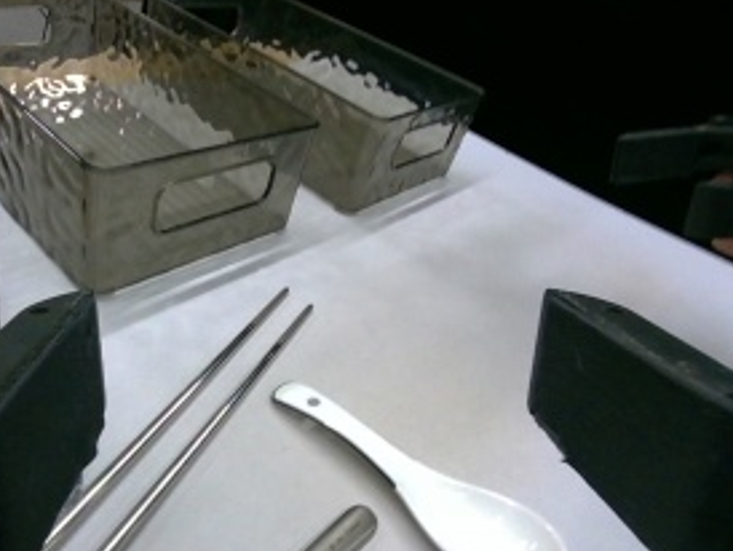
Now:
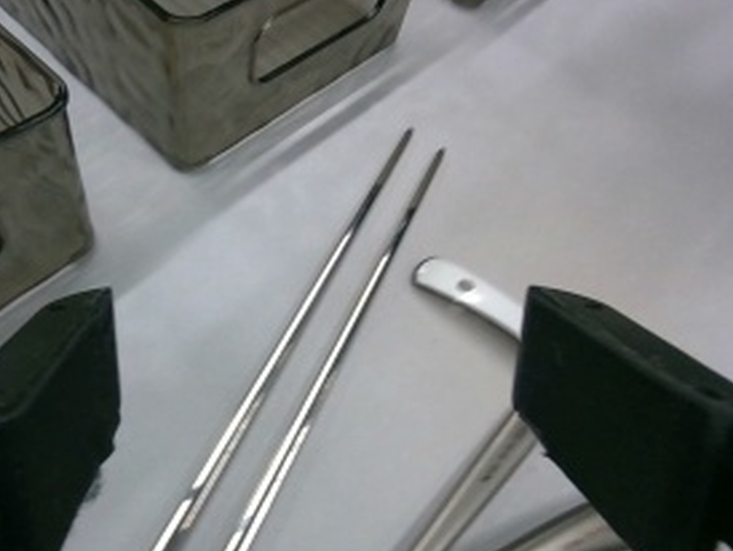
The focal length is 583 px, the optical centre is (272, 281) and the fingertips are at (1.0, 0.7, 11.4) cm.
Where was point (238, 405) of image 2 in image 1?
[95, 483]
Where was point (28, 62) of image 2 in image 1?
out of view
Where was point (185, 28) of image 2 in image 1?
[100, 176]
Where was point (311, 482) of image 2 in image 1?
out of view
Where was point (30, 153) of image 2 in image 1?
out of view
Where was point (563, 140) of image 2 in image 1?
[413, 309]
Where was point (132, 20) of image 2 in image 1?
[63, 171]
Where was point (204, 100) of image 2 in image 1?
[112, 237]
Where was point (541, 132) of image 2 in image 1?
[396, 302]
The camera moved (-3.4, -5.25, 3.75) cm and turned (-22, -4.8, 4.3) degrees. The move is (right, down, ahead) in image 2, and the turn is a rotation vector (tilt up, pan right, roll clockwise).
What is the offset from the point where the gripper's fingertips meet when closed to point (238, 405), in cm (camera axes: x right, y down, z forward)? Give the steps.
Same point in image 1: (95, 483)
Lens distortion: small
With the camera's turn undone = (95, 483) rotated by (22, 4.8, -4.3) degrees = (162, 260)
Disparity in y = 260 − 405 = -145 px
Pixels from centre = 260 − 281 = -21 px
Depth = (focal length × move down − pixels from centre × move ahead) ÷ disparity = (583 × (-5.25) − (-21) × 3.75) ÷ (-145) = (-3060.75 − (-78.75)) ÷ (-145) = -2982 ÷ (-145) = 20.6 cm
Right of the camera = (x − centre x) × depth ÷ focal length = (238 − 272) × 20.6 ÷ 583 = -1.2 cm
Down from the camera = (y − centre y) × depth ÷ focal length = (405 − 281) × 20.6 ÷ 583 = 4.4 cm
From the fingertips = (right, down, depth) − fingertips = (-1.2, 4.4, 20.6) − (1.0, 0.7, 11.4) = (-2.2, 3.7, 9.2) cm
Would closing now pinch that exact spot? no
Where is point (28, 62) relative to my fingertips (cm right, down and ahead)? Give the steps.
Same point in image 1: out of view, so can't triangulate
Estimated depth ≈ 17.2 cm
Right of the camera = (x − centre x) × depth ÷ focal length = (28 − 272) × 17.2 ÷ 583 = -7.2 cm
Down from the camera = (y − centre y) × depth ÷ focal length = (62 − 281) × 17.2 ÷ 583 = -6.5 cm
From the fingertips = (right, down, depth) − fingertips = (-7.2, -6.5, 17.2) − (1.0, 0.7, 11.4) = (-8.2, -7.2, 5.8) cm
Would closing now pinch that exact spot? no
